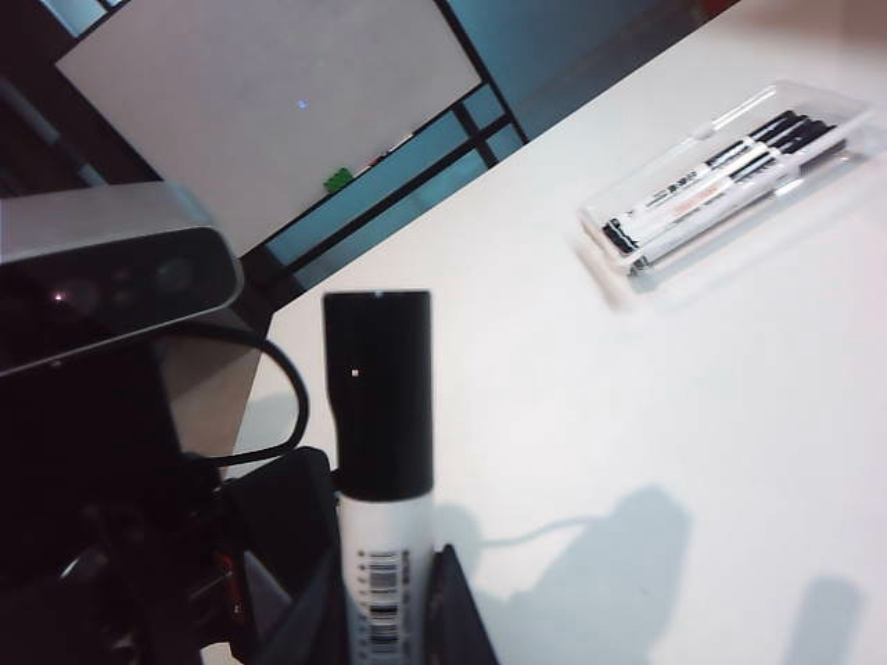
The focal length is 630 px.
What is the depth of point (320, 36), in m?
2.146
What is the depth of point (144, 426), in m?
0.158
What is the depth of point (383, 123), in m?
2.343
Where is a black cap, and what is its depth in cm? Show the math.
Location: (377, 329)
Edge pixels: (377, 291), (380, 500)
Apparent size = √((380 - 377)² + (500 - 291)²) = 209 px
Actual size ≈ 3.0 cm
Depth = focal length × actual size / apparent size = 630 × 3.0 / 209 = 9.0 cm
